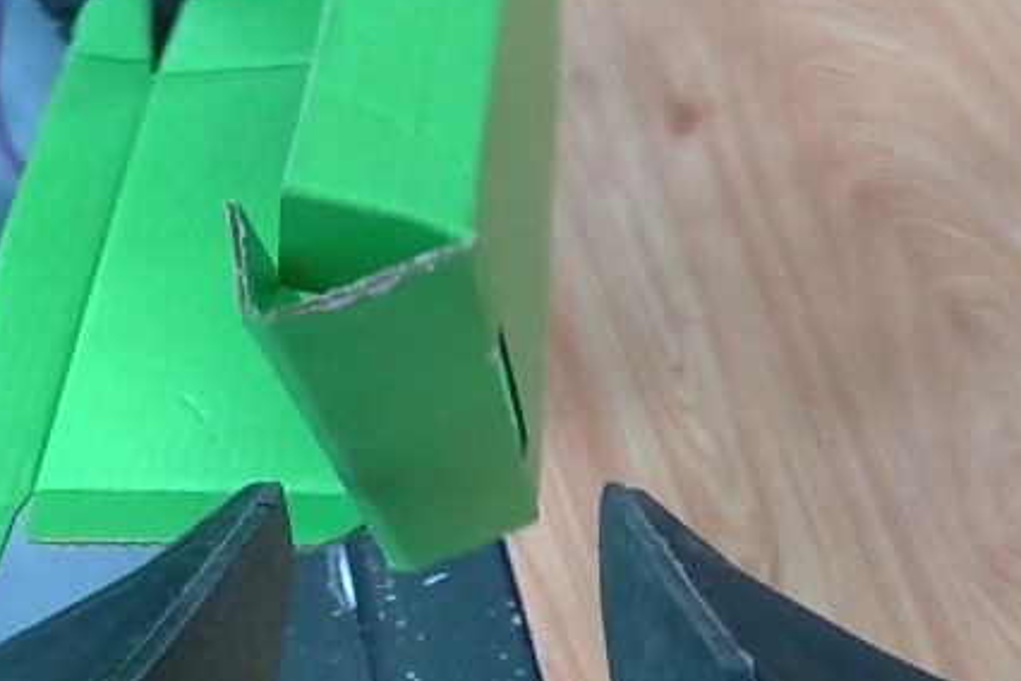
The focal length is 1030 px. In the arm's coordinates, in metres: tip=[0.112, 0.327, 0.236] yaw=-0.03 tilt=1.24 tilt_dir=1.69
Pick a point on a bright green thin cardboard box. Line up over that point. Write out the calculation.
Bright green thin cardboard box: at (260, 320)
Spot straight below the gripper: (437, 524)
Offset right in the image ≈ 0.003 m
Offset up in the image ≈ 0.013 m
Image right, in the arm's axes = (cos(yaw), sin(yaw)) = (cos(-0.03), sin(-0.03)) = (1.000, -0.030)
Image up, in the arm's axes = (-sin(yaw), cos(yaw)) = (0.030, 1.000)
Move = offset right × image right + offset up × image up = 0.003 × (1.000, -0.030) + 0.013 × (0.030, 1.000) = (0.003, 0.013) m
Target = tip + move = (0.112, 0.327) + (0.003, 0.013) = (0.115, 0.340) m
Distance to move = √(0.003² + 0.013²) = 0.013 m
Already lined up (within 0.02 m)? 0.013 < 0.02, so yes
